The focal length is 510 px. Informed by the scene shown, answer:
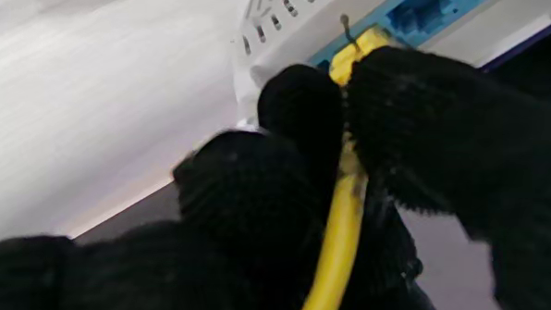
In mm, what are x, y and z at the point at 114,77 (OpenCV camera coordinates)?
(-74, -37, 240)

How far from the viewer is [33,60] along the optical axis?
18.1cm

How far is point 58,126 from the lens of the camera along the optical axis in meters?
0.254

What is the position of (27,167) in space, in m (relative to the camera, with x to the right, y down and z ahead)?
(-0.130, 0.006, 0.279)

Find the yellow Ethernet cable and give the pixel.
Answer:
(326, 264)

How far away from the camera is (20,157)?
0.857 ft

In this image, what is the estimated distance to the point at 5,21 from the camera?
0.151m

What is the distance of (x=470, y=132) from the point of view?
0.075 metres

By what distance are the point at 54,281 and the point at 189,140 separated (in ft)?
1.373

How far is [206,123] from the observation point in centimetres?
47.8

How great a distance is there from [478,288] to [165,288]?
1.841 feet

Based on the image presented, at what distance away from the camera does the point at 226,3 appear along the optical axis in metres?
0.242

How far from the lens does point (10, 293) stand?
0.246ft

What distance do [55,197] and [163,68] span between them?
0.520 ft

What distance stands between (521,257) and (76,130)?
0.252m
